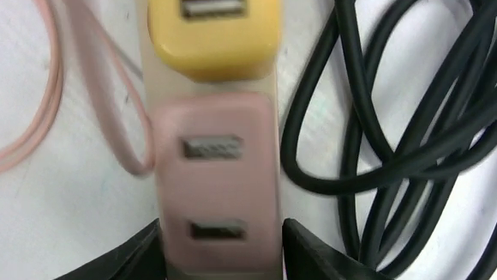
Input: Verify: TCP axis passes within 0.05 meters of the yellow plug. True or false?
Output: false
